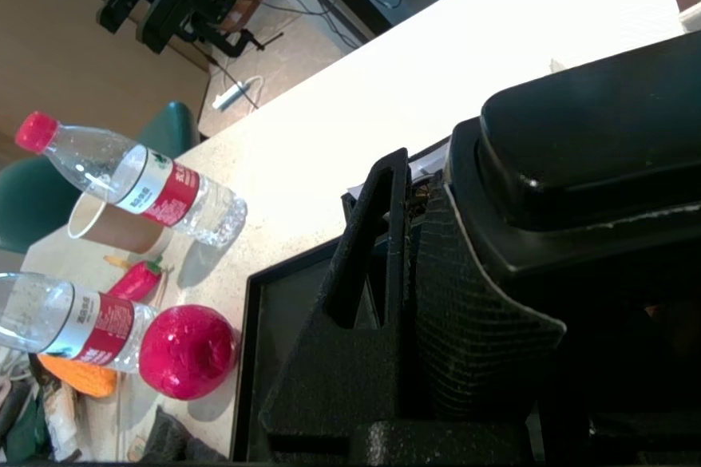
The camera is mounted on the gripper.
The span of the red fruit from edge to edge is 79 mm.
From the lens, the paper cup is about 584 mm away.
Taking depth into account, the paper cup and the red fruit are 242 mm apart.
